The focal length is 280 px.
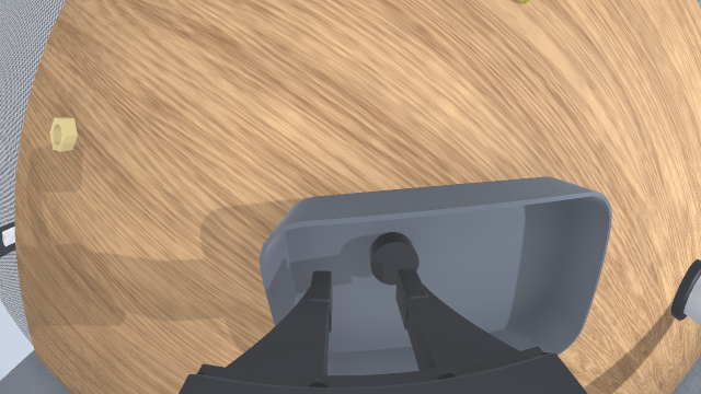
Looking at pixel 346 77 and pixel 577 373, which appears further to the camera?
pixel 577 373

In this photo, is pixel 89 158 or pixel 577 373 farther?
pixel 577 373

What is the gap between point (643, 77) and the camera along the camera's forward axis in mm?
124

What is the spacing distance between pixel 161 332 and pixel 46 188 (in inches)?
7.08

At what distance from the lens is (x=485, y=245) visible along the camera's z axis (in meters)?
0.155

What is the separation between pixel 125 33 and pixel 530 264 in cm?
31.9

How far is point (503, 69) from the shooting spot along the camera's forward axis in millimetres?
133

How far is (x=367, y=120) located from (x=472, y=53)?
0.235 feet

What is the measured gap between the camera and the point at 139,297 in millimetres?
175

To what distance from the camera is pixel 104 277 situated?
0.568 ft

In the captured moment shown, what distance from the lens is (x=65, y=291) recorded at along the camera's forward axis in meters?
0.183

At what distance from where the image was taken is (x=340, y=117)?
0.142 m

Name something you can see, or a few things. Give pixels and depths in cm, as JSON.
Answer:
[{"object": "nut", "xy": [67, 134], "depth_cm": 13.3}, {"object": "tray", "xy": [461, 261], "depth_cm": 15.7}, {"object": "cap", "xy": [391, 256], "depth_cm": 14.1}]

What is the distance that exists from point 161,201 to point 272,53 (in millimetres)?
116

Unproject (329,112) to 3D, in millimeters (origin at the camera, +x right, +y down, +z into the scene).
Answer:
(-11, -44, 142)

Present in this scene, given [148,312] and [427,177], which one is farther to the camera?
[148,312]

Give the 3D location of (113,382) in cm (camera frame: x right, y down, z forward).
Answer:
(-30.8, 24.1, 21.6)

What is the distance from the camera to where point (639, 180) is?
145 mm
